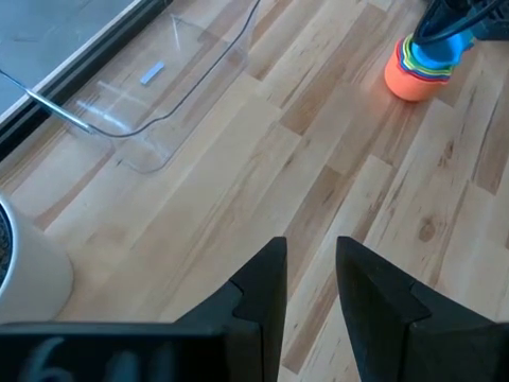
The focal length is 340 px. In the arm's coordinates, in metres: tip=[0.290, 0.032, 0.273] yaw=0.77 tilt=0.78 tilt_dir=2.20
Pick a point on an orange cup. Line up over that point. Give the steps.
Orange cup: at (415, 89)
Where the gripper would land: (259, 319)
Error right in the image ≈ 0.202 m
Error up in the image ≈ 0.296 m
Image right, in the arm's axes = (cos(yaw), sin(yaw)) = (cos(0.77), sin(0.77)) = (0.718, 0.696)
Image up, in the arm's axes = (-sin(yaw), cos(yaw)) = (-0.696, 0.718)
Move = error right · image right + error up · image up = 0.202 · (0.718, 0.696) + 0.296 · (-0.696, 0.718) = (-0.061, 0.353) m
New position = tip + move = (0.290, 0.032) + (-0.061, 0.353) = (0.229, 0.385) m
Distance to move = √((-0.061)² + 0.353²) = 0.358 m
Lined up before moving (within 0.02 m)? 0.358 ≥ 0.02, so no
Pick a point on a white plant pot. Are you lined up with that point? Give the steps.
White plant pot: at (33, 293)
Where the gripper would land: (259, 319)
Error right in the image ≈ -0.185 m
Error up in the image ≈ 0.011 m
Image right, in the arm's axes = (cos(yaw), sin(yaw)) = (cos(0.77), sin(0.77)) = (0.718, 0.696)
Image up, in the arm's axes = (-sin(yaw), cos(yaw)) = (-0.696, 0.718)
Move = error right · image right + error up · image up = -0.185 · (0.718, 0.696) + 0.011 · (-0.696, 0.718) = (-0.140, -0.121) m
New position = tip + move = (0.290, 0.032) + (-0.140, -0.121) = (0.150, -0.089) m
Distance to move = √((-0.140)² + (-0.121)²) = 0.185 m
Lined up (within 0.02 m)? 0.185 ≥ 0.02, so no
